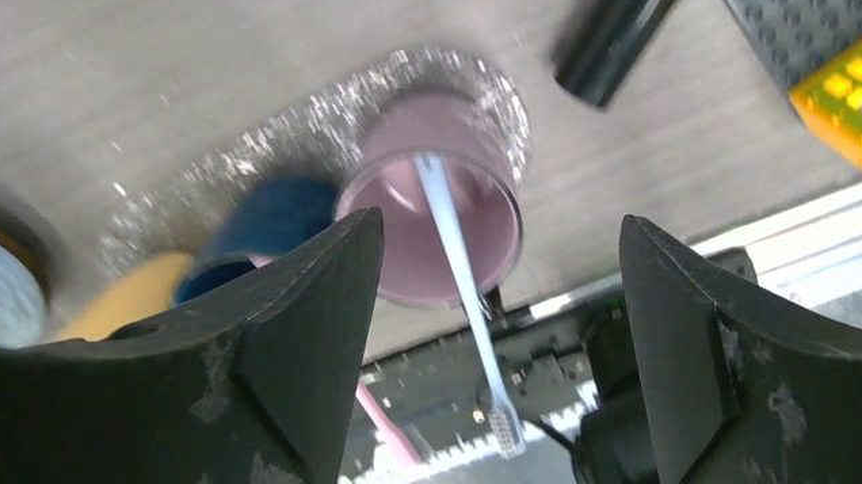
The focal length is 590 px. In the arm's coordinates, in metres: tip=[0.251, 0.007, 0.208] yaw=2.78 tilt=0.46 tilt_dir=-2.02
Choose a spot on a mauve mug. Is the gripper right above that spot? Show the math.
Mauve mug: at (431, 121)
Where the gripper would land: (487, 44)
Error right in the picture ≈ -0.028 m
Error up in the picture ≈ -0.025 m
Picture right, in the arm's axes = (cos(yaw), sin(yaw)) = (cos(2.78), sin(2.78)) = (-0.935, 0.354)
Picture up, in the arm's axes = (-sin(yaw), cos(yaw)) = (-0.354, -0.935)
Move = error right × picture right + error up × picture up = -0.028 × (-0.935, 0.354) + (-0.025) × (-0.354, -0.935) = (0.035, 0.013) m
Target = tip + move = (0.251, 0.007) + (0.035, 0.013) = (0.286, 0.020) m
Length of the move = √(0.035² + 0.013²) = 0.037 m
Lined up (within 0.02 m)? 0.037 ≥ 0.02, so no
